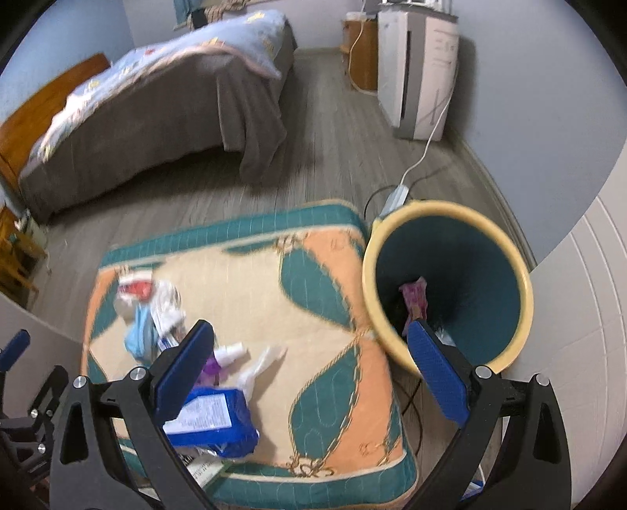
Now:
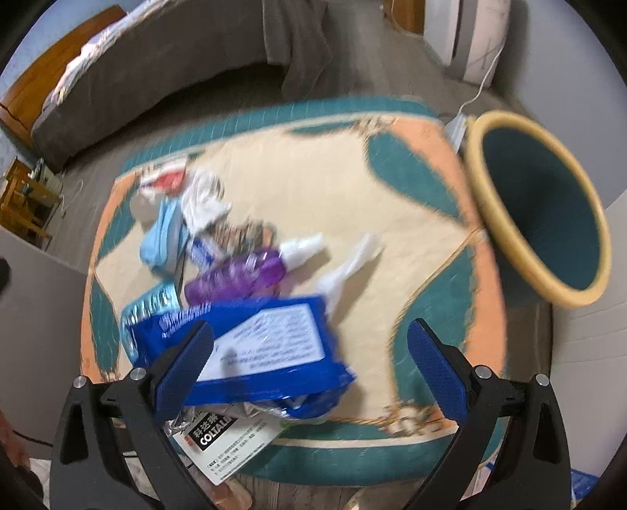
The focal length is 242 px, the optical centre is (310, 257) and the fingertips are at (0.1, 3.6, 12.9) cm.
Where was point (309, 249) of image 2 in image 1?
[233, 354]
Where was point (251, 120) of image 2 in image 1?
[198, 235]
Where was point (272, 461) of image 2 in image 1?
[221, 487]
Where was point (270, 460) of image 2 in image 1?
[220, 487]
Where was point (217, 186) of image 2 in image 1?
[175, 296]
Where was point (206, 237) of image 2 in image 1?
[170, 337]
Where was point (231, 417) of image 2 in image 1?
[191, 456]
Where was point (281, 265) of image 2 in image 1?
[216, 363]
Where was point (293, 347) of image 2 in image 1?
[215, 418]
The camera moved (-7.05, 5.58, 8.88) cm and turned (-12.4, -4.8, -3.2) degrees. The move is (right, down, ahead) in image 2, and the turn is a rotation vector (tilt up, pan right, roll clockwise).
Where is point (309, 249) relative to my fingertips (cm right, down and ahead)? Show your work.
In image 1: (233, 354)
Lens distortion: too large to triangulate
Depth by eye ≈ 19.2 cm
Right of the camera = (x - centre x) × depth / focal length = (309 - 310) × 19.2 / 242 = -0.1 cm
Down from the camera = (y - centre y) × depth / focal length = (249 - 257) × 19.2 / 242 = -0.6 cm
From the fingertips = (right, down, depth) - fingertips = (-0.1, -0.6, 19.2) - (0.1, 3.6, 12.9) = (-0.2, -4.2, 6.3) cm
Is that point where the fingertips would close? no
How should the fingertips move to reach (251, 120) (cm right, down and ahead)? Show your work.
In image 1: (198, 235)
Lens distortion: too large to triangulate
Depth by eye ≈ 27.2 cm
Right of the camera ≈ -7.6 cm
Down from the camera ≈ -17.8 cm
From the fingertips = (right, down, depth) - fingertips = (-7.6, -17.8, 27.2) - (0.1, 3.6, 12.9) = (-7.7, -21.4, 14.3) cm
Is that point where the fingertips would close? no
